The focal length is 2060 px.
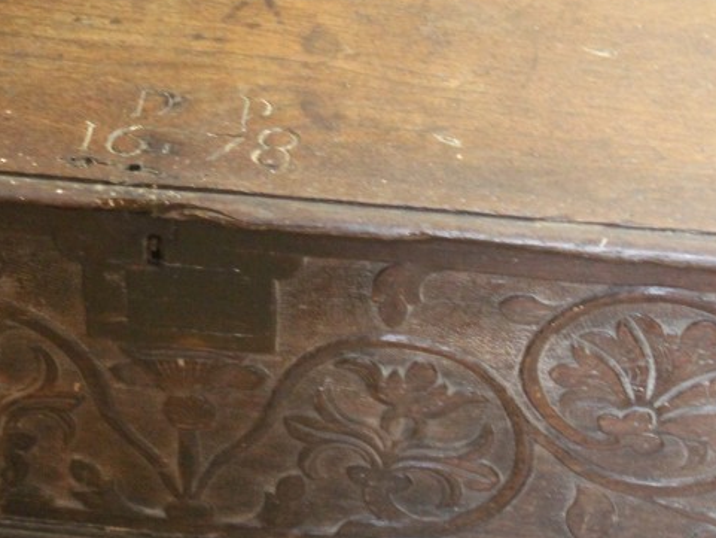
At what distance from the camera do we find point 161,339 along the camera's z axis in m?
1.42

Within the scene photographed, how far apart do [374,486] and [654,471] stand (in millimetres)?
199

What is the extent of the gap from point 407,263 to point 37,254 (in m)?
0.25

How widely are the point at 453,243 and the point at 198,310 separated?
19 cm

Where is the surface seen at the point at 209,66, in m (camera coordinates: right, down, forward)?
(-0.10, -0.14, 1.43)

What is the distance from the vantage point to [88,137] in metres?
1.37

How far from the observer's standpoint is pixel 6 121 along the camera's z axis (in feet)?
4.54

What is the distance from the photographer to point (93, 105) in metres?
1.40

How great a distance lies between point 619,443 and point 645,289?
0.14 metres

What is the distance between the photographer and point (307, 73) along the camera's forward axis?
4.66 feet

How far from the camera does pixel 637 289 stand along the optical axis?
53.5 inches

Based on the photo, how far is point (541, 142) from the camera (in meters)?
1.38

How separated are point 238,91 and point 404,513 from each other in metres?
0.34

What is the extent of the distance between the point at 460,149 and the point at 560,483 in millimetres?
264

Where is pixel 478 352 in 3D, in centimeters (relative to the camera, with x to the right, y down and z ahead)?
(8, 6, 141)

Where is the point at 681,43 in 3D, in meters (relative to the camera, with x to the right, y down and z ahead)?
(0.22, -0.16, 1.45)

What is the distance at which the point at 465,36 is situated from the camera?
145cm

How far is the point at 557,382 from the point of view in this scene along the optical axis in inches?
55.9
